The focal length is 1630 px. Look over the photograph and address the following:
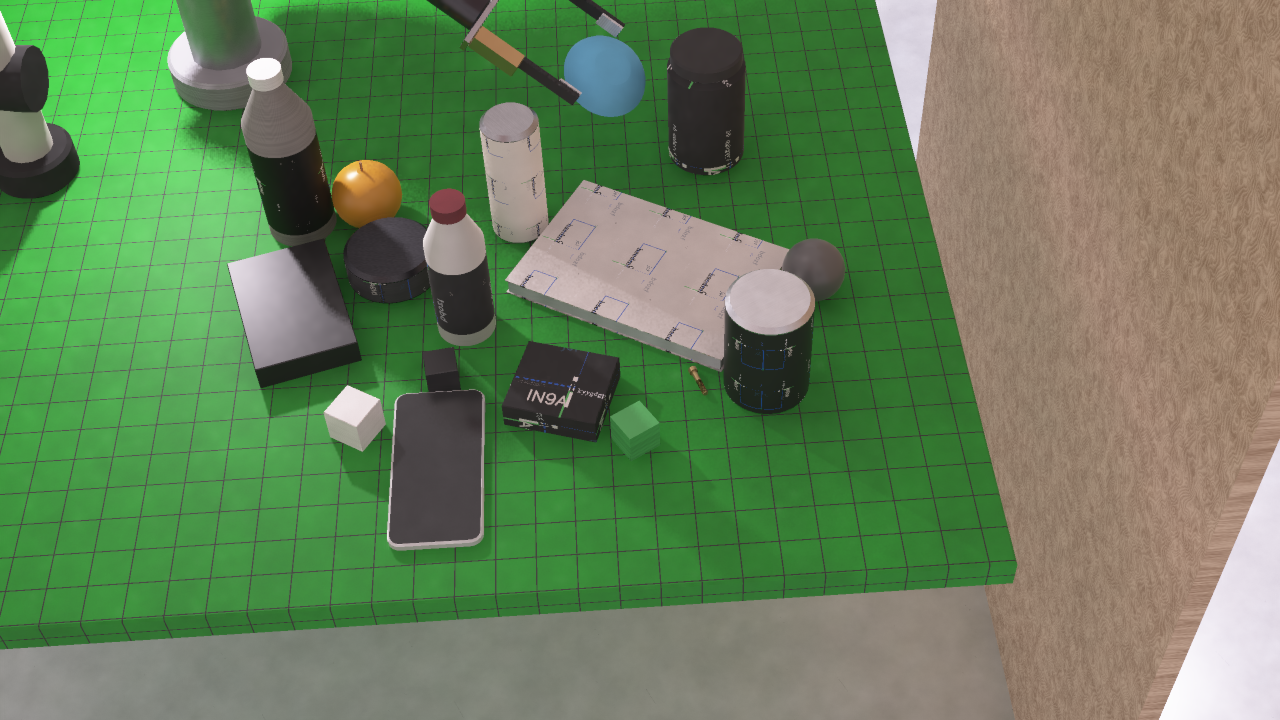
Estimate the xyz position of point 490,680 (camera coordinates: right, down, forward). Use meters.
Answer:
(-0.184, 0.395, 2.008)

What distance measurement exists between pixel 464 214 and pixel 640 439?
23.9cm

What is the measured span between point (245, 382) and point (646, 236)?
387 mm

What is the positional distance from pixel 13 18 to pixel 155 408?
62.2 centimetres

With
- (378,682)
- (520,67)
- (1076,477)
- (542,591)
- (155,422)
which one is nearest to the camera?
(542,591)

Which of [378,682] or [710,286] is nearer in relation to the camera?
[710,286]

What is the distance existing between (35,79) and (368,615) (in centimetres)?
63.4

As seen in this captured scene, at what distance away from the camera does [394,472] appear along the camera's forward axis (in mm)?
1356

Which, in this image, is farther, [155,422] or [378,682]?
[378,682]

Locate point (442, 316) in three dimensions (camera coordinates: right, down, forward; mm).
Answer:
(-174, -38, 1436)

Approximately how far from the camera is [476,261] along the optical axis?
138.9 cm

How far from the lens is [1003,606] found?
1.976m

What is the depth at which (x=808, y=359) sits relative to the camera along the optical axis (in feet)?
4.485

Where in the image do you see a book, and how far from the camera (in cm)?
[640,271], 148.9 cm

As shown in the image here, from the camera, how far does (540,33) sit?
1750mm

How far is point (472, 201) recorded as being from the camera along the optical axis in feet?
5.186

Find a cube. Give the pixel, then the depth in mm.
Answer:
(635, 430), 1350 mm

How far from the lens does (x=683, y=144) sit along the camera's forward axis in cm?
156.7

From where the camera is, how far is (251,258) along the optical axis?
59.13 inches
